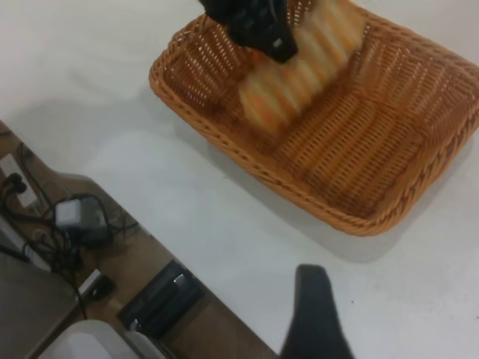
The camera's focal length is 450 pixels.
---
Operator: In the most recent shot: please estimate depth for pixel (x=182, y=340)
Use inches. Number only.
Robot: 48.7
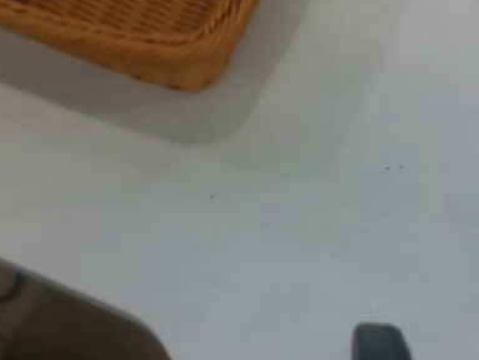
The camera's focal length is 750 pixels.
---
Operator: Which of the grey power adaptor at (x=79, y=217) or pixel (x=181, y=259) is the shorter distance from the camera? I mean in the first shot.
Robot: pixel (x=181, y=259)
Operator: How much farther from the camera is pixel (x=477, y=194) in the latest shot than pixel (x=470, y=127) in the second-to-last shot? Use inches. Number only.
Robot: 2.6
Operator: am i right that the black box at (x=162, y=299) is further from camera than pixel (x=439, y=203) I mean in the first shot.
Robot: yes
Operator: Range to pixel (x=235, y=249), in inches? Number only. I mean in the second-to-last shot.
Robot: 18.4
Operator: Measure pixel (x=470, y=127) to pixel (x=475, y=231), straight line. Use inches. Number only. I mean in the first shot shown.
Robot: 4.5
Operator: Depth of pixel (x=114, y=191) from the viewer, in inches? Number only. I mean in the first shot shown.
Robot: 20.5
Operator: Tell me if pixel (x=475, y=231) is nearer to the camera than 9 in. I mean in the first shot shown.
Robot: no
